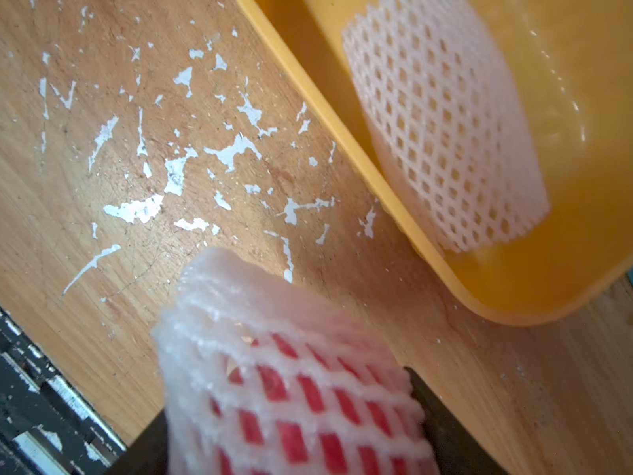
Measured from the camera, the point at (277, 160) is 7 inches away.
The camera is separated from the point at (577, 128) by 7 inches.
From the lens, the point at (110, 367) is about 7 inches away.
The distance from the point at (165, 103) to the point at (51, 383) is 8 inches.
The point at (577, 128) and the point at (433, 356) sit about 7 inches from each other.
